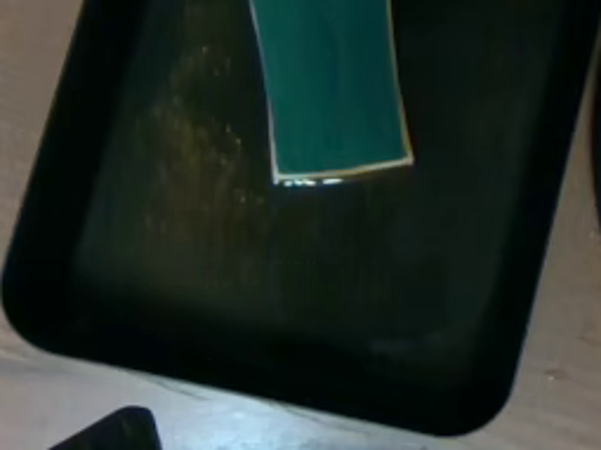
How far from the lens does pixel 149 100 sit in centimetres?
33.0

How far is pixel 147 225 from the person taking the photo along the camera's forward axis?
0.330m

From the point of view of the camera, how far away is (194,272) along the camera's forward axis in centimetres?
32.8

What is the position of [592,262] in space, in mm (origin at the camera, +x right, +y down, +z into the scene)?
(127, 17, 318)

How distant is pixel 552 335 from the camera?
1.046ft

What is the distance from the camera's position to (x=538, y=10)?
0.316 m

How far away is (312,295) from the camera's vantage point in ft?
1.066

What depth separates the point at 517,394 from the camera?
1.051ft

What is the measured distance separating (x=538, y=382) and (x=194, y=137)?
17.7 centimetres

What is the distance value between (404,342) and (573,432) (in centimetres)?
8.4

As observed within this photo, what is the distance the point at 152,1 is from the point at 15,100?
66mm

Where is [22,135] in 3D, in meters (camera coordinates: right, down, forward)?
(-0.106, -0.036, 0.334)

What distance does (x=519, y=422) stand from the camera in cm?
32.0

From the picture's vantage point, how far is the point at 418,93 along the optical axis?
321mm

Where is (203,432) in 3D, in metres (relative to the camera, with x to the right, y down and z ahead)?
(-0.036, 0.083, 0.330)

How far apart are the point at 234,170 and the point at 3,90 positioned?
0.311 feet

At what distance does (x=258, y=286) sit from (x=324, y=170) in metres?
0.059
